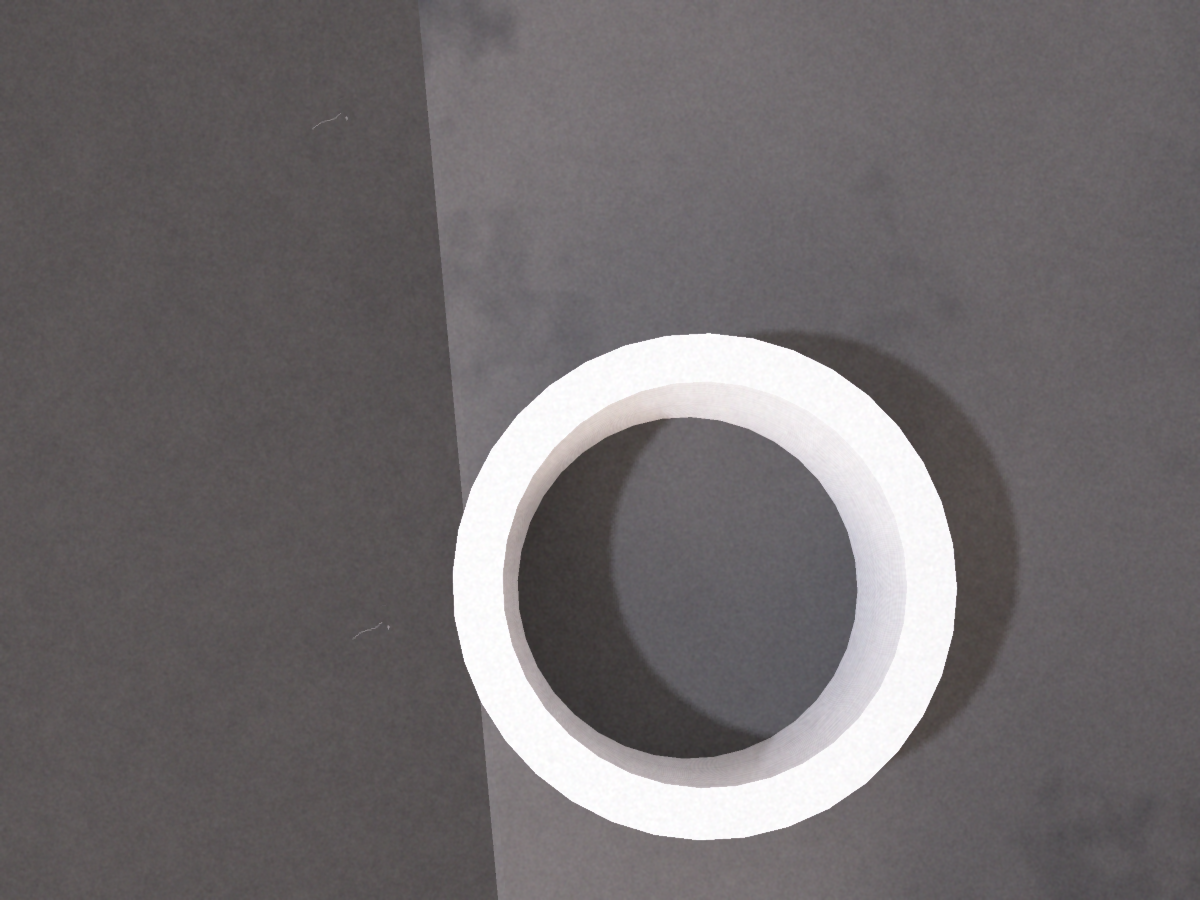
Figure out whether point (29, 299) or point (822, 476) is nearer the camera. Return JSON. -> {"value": "point (822, 476)"}
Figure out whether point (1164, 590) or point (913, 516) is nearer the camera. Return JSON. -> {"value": "point (913, 516)"}
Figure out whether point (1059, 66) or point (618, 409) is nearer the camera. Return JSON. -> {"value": "point (618, 409)"}
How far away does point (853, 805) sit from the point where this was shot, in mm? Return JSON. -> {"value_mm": 291}
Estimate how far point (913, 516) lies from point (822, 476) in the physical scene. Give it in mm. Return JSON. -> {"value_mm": 44}
